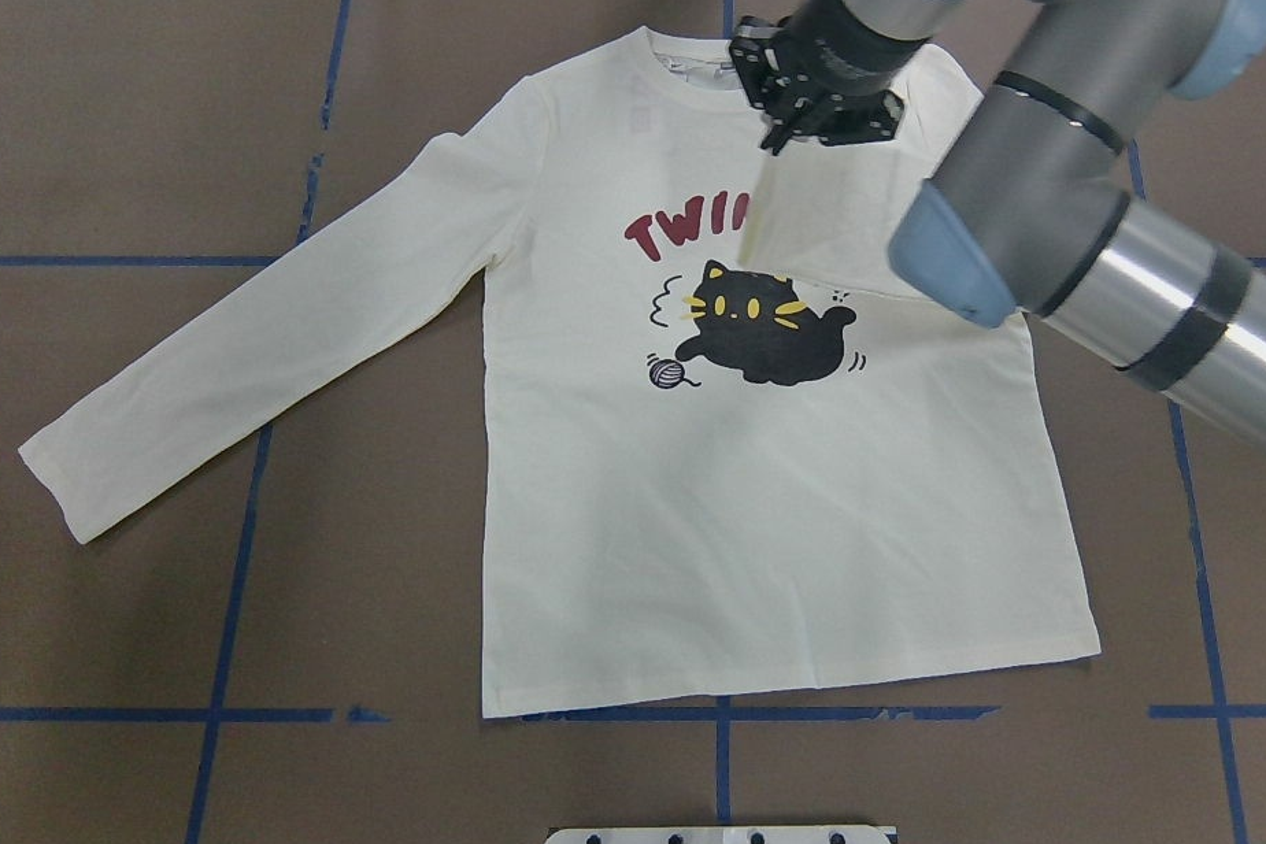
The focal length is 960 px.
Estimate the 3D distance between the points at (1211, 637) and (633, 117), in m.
0.703
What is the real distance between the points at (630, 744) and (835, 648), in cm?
17.7
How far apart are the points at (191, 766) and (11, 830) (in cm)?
13.0
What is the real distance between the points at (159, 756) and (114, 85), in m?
0.656
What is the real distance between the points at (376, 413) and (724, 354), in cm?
31.3
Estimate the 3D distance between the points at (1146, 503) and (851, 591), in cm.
26.7
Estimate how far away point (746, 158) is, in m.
0.937
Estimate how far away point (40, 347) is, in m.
0.859
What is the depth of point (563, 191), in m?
0.919
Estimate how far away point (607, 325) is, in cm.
87.3
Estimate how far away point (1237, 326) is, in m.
0.461
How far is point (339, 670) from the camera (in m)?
0.765
